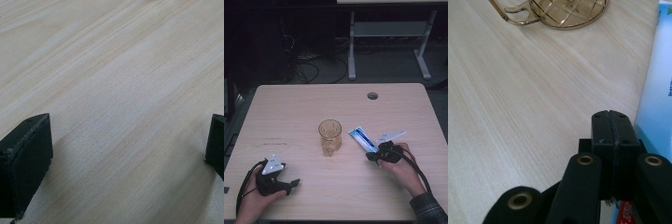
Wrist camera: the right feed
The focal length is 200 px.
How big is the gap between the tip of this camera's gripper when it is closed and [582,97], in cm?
3.9

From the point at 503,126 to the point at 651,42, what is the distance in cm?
12.9

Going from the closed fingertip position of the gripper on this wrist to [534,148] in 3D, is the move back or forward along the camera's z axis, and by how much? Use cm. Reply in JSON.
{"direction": "forward", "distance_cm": 2.6}

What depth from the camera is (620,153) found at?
7.3 cm

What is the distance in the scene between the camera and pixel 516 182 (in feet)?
0.423

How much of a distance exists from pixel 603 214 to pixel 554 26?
15.2 cm

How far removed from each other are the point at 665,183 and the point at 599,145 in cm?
2.6

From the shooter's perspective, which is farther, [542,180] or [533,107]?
[533,107]

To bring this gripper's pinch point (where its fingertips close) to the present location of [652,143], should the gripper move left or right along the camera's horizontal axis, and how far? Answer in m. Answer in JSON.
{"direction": "right", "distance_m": 0.020}

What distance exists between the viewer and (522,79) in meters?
0.165

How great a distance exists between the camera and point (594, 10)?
16.8 centimetres

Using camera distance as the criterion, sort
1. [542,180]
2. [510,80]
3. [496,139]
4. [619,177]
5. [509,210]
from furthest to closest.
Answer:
1. [510,80]
2. [496,139]
3. [542,180]
4. [619,177]
5. [509,210]

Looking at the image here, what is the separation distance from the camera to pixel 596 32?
6.67 inches

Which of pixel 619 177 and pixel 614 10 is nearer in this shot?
pixel 619 177

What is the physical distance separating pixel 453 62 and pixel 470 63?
0.062 feet

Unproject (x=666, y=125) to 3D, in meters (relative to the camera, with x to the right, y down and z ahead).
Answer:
(0.057, 0.007, 0.101)

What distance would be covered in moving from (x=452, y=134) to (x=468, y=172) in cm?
3.5

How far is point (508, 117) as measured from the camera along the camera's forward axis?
0.500 ft

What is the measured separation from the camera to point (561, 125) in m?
0.138

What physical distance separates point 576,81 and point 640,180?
10.1cm

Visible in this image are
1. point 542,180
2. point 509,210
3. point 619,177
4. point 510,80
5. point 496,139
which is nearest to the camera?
point 509,210

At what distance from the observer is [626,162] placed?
7.3cm

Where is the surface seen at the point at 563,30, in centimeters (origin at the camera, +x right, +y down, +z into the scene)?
(0.3, -7.2, 18.0)

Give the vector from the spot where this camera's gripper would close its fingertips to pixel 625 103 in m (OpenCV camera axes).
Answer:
(0.020, -0.012, 0.023)

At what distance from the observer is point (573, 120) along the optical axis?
13.8 centimetres

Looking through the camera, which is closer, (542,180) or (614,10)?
(542,180)

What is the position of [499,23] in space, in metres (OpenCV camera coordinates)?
(-0.057, -0.085, 0.205)
